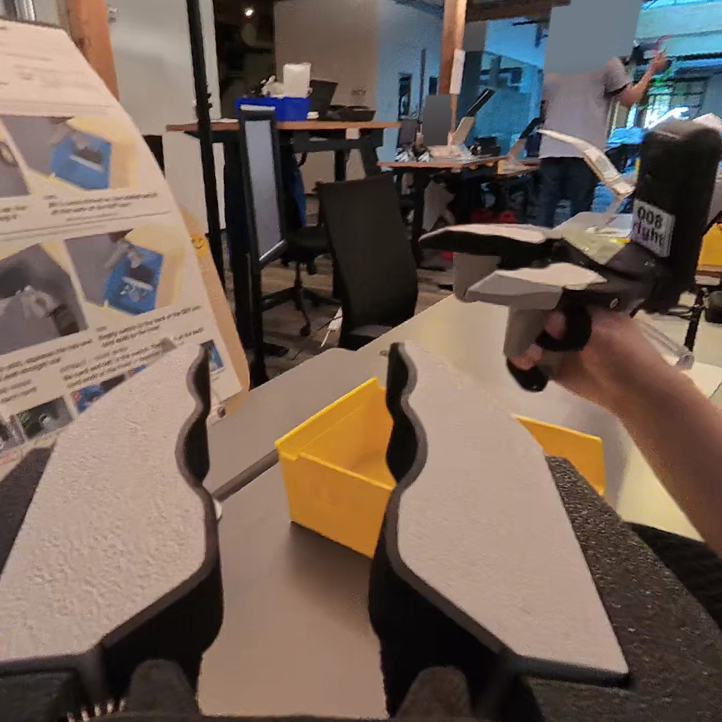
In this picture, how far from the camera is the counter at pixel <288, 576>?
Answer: Depth: 52.7 centimeters.
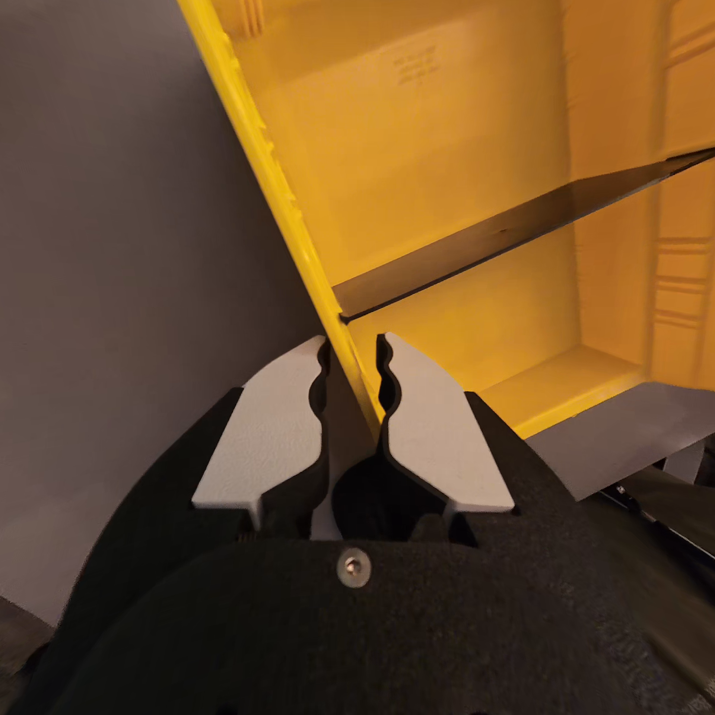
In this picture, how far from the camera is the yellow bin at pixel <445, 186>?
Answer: Depth: 19.4 centimeters.
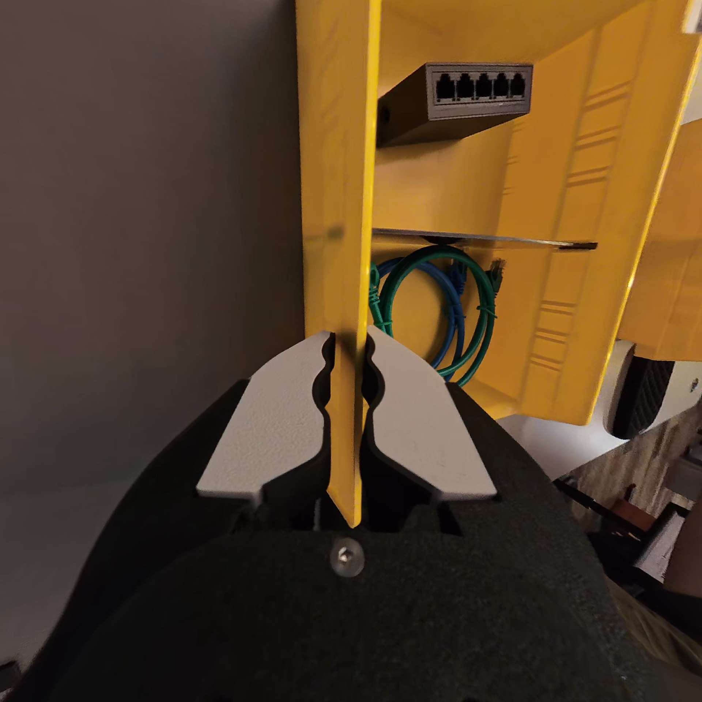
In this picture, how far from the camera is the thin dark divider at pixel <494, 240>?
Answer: Depth: 17.9 centimeters.
